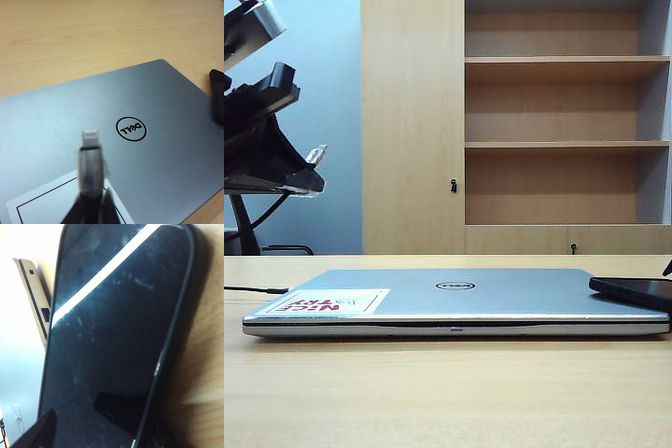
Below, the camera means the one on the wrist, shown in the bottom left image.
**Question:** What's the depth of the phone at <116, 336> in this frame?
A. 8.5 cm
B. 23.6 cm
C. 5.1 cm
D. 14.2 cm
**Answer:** A. 8.5 cm

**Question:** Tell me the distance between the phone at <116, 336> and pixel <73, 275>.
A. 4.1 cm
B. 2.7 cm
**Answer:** A. 4.1 cm

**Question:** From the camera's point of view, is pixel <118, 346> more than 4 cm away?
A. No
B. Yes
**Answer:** B. Yes

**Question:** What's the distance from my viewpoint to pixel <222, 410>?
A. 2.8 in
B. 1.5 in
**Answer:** A. 2.8 in

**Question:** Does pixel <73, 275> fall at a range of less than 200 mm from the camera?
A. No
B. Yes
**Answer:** B. Yes

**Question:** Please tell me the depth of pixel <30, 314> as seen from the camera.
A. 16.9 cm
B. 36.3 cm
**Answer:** A. 16.9 cm

